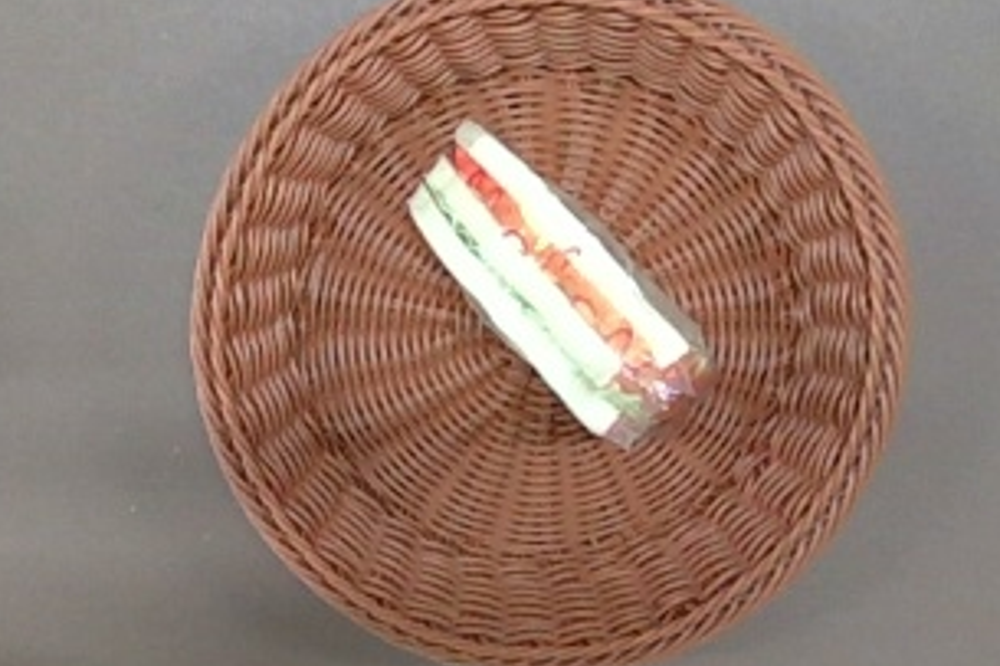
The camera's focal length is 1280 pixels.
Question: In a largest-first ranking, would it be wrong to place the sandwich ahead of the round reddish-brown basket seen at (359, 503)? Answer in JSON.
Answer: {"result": "yes"}

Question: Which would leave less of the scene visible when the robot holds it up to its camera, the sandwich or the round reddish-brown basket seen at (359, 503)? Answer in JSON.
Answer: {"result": "the round reddish-brown basket"}

